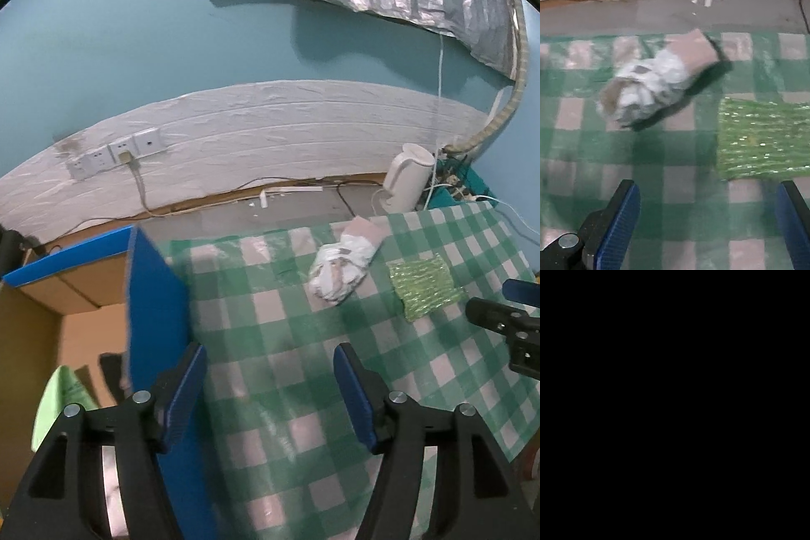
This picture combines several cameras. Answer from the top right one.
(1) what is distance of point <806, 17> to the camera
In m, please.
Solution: 0.721 m
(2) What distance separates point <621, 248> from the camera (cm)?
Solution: 9.4 cm
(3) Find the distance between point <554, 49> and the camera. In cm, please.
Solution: 31.1 cm
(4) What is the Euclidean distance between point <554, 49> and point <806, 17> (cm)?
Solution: 71.6 cm
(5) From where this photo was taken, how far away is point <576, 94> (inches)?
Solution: 11.7 in
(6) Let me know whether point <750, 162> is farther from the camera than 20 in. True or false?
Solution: false
